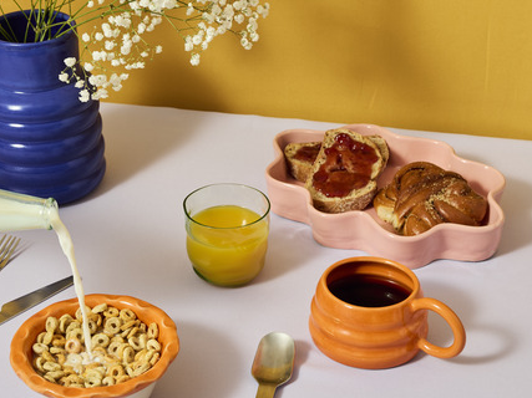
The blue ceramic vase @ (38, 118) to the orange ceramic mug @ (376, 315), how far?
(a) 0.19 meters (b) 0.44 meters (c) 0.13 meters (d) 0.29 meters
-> b
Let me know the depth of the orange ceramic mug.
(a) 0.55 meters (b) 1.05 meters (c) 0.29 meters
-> b
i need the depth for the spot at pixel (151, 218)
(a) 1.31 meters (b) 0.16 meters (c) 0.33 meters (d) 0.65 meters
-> a
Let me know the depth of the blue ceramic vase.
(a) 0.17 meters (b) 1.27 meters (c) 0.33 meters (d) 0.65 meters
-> b
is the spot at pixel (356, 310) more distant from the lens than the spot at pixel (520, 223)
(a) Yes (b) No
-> b
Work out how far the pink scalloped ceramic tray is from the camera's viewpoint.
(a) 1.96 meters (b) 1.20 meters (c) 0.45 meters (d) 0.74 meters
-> b
